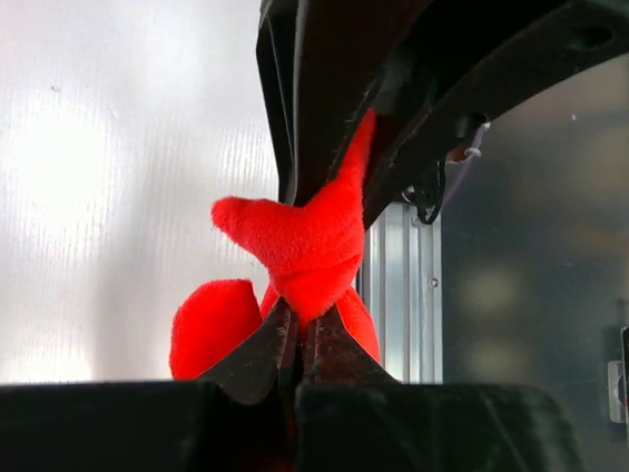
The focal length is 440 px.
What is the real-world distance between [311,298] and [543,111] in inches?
22.44

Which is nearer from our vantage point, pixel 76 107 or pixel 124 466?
pixel 124 466

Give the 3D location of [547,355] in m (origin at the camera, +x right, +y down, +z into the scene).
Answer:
(0.287, 0.148, 0.522)

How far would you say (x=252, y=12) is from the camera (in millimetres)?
409

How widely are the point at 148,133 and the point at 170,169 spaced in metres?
0.03

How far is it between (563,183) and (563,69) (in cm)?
56.8

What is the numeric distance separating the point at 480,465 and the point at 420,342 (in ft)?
1.44

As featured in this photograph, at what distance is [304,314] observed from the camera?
11.6 centimetres

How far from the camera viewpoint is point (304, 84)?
0.09 meters

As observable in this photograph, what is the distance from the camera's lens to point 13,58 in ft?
1.06

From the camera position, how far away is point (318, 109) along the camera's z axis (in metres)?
0.10

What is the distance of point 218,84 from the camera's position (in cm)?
38.7

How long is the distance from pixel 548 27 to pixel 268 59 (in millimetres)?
87

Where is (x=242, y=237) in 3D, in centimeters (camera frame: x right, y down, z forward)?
(-2.2, 0.1, 13.1)

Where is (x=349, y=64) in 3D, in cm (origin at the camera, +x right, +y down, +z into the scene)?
(0.7, -3.2, 8.3)

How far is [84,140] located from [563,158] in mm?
564

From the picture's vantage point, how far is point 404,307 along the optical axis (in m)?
0.44

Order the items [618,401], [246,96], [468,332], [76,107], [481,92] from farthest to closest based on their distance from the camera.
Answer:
1. [618,401]
2. [468,332]
3. [246,96]
4. [76,107]
5. [481,92]

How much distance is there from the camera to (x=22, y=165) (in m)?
0.32

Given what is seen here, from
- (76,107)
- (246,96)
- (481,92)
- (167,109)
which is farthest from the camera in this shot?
(246,96)

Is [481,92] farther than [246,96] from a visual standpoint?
No

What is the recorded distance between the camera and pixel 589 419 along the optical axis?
21.34 inches

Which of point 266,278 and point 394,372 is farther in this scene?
point 394,372
